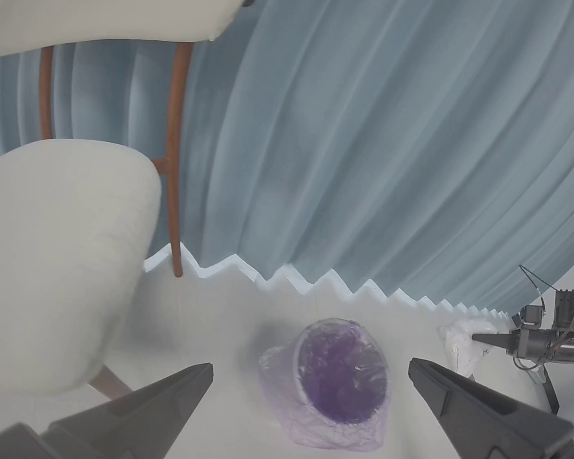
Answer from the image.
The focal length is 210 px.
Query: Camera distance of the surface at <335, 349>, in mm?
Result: Looks like 415 mm.
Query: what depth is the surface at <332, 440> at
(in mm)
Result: About 240 mm.
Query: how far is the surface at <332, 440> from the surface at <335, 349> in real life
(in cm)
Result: Somewhere around 19.7 cm.
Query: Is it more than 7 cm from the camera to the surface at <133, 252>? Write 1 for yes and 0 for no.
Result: 1
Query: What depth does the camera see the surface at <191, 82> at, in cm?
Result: The surface at <191, 82> sits about 42.0 cm away.
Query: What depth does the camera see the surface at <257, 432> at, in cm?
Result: Depth: 36.8 cm.
